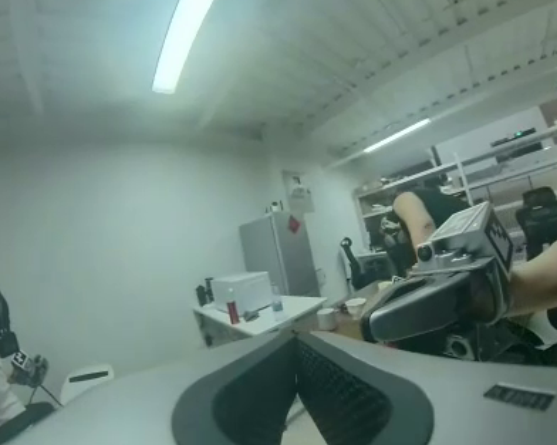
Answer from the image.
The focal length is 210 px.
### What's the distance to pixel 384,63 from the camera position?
Approximately 1.91 meters

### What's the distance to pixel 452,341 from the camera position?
Approximately 0.16 meters

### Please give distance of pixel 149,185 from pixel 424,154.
Approximately 4.45 meters

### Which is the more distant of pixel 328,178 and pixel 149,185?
Pixel 328,178

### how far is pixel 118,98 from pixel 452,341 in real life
Approximately 2.75 meters

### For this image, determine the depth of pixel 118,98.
Approximately 1.73 meters

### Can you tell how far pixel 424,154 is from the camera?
Approximately 3.50 meters

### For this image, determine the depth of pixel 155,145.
Approximately 2.00 meters

